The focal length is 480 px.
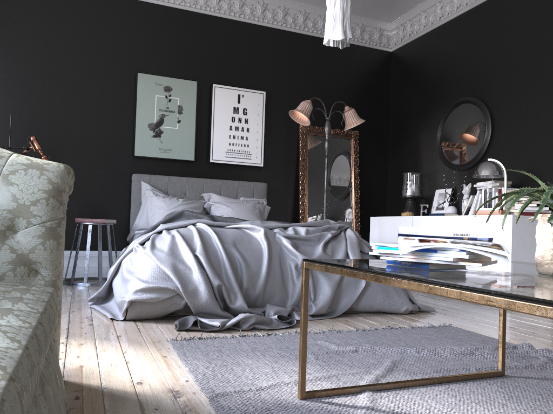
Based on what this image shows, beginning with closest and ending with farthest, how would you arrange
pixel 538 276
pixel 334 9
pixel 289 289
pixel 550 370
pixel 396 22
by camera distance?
pixel 538 276
pixel 550 370
pixel 334 9
pixel 289 289
pixel 396 22

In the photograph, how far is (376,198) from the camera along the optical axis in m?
7.43

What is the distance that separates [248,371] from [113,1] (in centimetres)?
540

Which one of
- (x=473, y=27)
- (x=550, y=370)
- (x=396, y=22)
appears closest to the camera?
(x=550, y=370)

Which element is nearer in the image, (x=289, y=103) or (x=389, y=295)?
(x=389, y=295)

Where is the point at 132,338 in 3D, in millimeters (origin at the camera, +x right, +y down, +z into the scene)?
(-854, 724, 2832)

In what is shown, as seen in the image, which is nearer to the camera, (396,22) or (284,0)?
(284,0)

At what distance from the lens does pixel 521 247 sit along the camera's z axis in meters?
4.58

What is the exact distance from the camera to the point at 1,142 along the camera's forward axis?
216 inches

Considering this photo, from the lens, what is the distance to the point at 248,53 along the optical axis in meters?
6.65

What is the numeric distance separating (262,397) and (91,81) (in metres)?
5.12

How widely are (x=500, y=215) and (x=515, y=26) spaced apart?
2314 millimetres

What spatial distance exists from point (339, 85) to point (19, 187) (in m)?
5.93

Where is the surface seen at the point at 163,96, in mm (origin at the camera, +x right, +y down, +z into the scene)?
(-1447, -1549, 6153)

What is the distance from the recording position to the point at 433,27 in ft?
21.7

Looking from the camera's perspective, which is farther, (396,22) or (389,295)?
(396,22)

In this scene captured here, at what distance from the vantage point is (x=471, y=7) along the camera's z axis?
5995mm

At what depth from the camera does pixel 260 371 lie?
7.38 feet

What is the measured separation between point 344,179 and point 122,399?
5.64m

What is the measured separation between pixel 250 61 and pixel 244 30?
0.43 metres

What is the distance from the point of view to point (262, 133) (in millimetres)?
6660

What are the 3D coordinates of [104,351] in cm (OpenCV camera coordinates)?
(-91, 72, 254)

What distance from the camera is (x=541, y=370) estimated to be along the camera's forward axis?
2.43m
